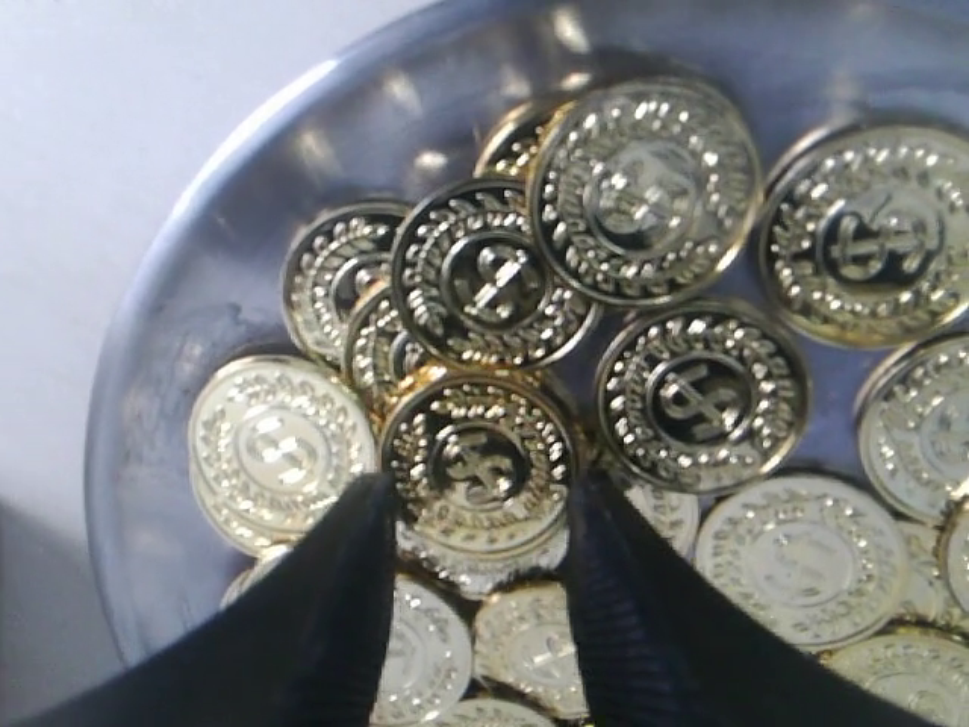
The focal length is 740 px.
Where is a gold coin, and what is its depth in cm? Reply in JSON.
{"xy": [866, 220], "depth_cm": 10.5}
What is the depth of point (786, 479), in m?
0.122
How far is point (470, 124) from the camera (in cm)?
11.2
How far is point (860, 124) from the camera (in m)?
0.103
